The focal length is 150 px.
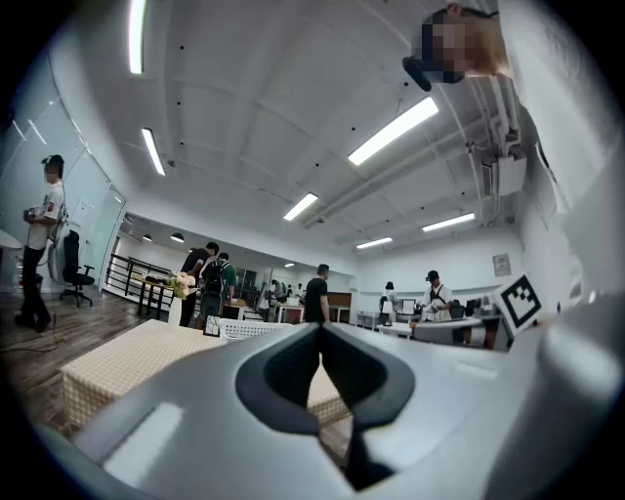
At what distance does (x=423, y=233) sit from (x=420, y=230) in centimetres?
20.6

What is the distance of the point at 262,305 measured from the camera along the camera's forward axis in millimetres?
3280

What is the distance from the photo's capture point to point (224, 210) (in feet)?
11.955

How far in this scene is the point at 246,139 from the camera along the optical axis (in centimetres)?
225.5

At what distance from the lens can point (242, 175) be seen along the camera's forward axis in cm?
316.6

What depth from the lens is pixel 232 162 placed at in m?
2.794

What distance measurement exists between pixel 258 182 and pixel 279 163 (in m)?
0.895

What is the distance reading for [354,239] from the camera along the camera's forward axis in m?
5.231

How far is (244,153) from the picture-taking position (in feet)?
8.458

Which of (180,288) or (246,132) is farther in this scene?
(246,132)

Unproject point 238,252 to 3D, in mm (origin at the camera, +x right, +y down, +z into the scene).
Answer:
(-3076, 109, 5553)

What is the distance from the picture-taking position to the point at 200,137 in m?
2.070

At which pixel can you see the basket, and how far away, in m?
(256, 329), 0.614 m

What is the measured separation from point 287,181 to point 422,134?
111.97 inches

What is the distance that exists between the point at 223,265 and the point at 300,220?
294.5 centimetres

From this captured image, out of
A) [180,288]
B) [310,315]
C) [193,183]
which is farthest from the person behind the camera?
[193,183]

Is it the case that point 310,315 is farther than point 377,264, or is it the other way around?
point 377,264

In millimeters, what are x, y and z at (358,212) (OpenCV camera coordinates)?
(1187, -1015, 3839)
